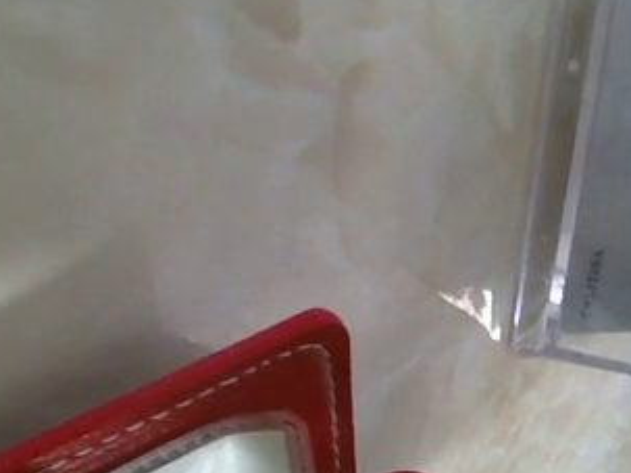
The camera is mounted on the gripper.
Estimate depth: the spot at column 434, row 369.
~17.7 centimeters
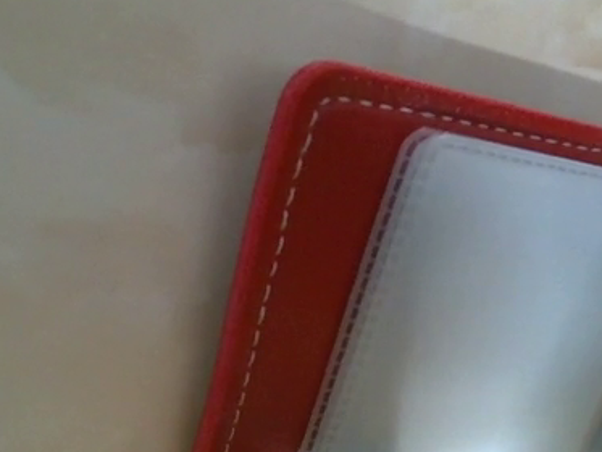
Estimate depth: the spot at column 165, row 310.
~7.6 centimeters
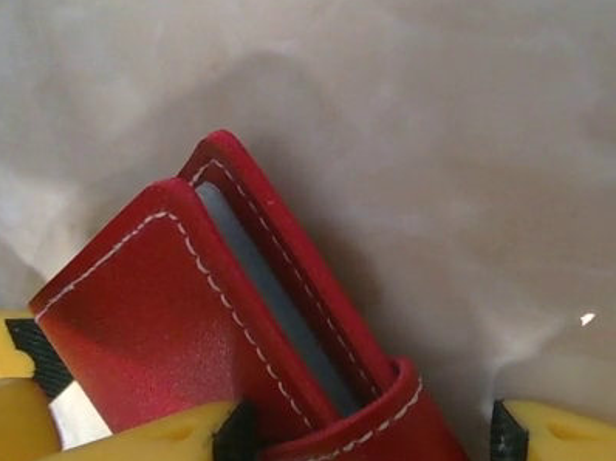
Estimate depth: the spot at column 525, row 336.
~8.5 centimeters
